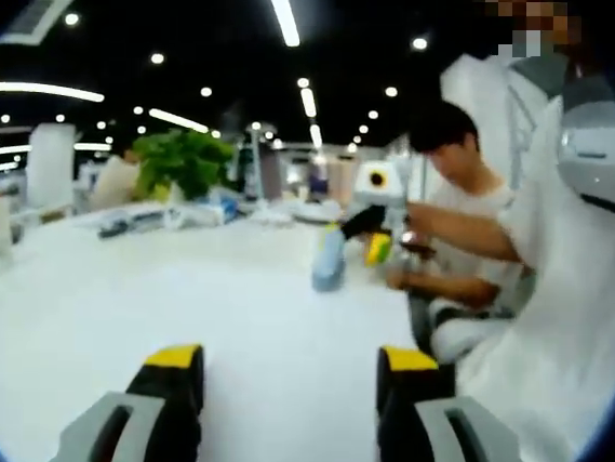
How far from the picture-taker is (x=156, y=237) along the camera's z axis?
406 mm

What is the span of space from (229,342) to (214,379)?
38 millimetres

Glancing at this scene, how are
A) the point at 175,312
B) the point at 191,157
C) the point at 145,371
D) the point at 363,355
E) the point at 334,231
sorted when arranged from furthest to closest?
the point at 191,157 → the point at 334,231 → the point at 175,312 → the point at 363,355 → the point at 145,371

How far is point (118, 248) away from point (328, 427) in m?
0.433

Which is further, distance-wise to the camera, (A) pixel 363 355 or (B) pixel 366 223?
(B) pixel 366 223

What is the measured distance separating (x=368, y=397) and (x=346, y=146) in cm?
647.2

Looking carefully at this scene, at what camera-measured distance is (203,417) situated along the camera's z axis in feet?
0.258

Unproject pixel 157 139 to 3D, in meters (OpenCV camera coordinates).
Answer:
(-0.387, -0.247, 0.474)

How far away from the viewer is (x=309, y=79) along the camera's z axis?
3394 mm

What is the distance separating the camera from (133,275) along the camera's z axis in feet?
0.738

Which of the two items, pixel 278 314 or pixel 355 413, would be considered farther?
pixel 278 314

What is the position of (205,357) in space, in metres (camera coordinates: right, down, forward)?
(-0.066, 0.083, 0.124)

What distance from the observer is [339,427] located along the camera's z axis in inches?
3.24

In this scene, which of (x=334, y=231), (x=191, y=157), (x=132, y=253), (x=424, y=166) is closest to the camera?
(x=334, y=231)

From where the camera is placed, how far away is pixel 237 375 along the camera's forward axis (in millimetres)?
114

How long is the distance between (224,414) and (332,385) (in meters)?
0.064

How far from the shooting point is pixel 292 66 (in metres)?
2.985

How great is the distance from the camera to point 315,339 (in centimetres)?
15.9

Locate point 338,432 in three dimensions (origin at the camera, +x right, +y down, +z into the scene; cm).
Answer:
(1.7, 9.7, 8.0)

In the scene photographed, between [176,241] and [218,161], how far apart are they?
29.6cm

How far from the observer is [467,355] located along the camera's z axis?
25.0 centimetres

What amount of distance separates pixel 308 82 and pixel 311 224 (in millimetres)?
3814

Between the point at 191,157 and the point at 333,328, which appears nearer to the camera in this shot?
the point at 333,328
